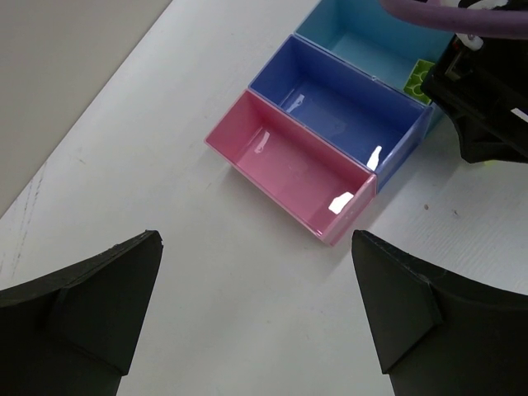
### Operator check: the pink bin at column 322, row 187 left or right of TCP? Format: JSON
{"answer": "right"}

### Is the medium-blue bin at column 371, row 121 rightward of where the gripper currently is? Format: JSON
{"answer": true}

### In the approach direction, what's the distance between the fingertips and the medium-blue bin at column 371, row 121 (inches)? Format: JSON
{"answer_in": 8.4}

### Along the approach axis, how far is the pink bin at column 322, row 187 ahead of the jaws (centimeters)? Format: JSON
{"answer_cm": 15.9}

